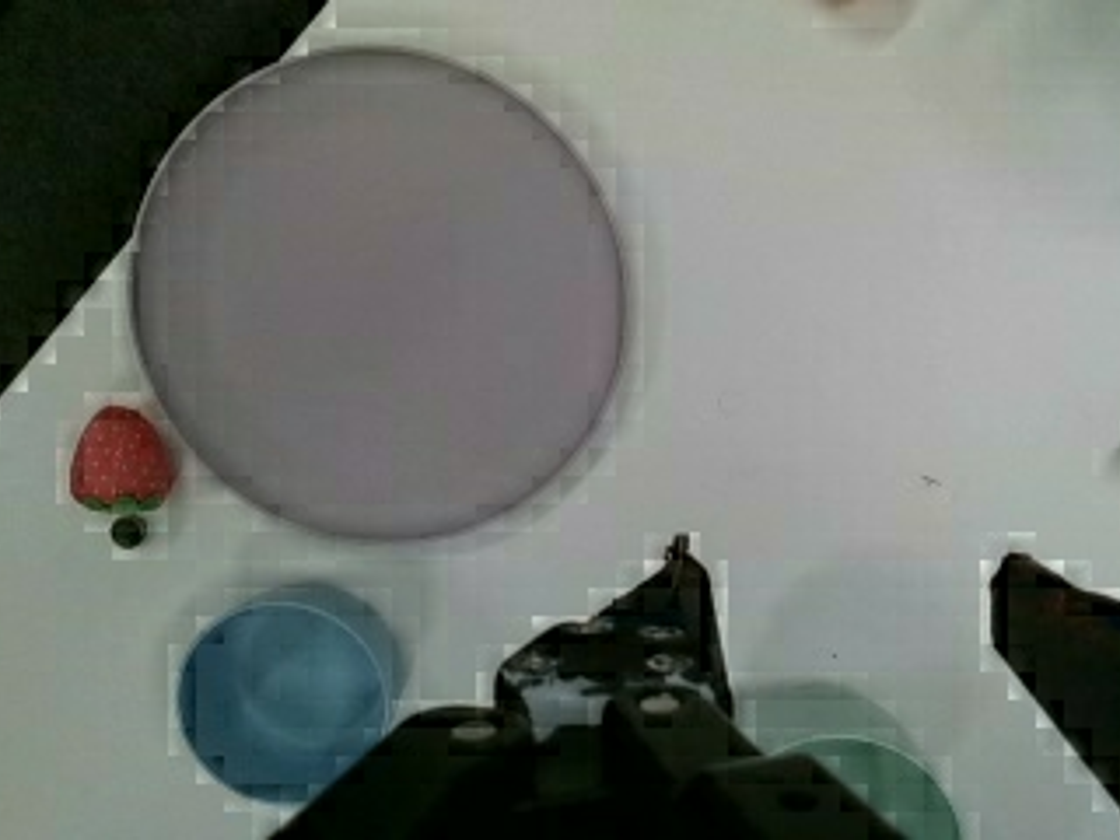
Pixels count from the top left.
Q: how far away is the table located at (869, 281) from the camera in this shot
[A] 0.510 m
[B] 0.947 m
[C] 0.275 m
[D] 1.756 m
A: [A]
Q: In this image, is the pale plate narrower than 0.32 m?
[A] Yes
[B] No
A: [A]
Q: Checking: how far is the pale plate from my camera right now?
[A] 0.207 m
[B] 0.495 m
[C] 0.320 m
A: [B]
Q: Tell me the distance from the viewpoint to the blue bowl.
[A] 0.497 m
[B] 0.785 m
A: [A]
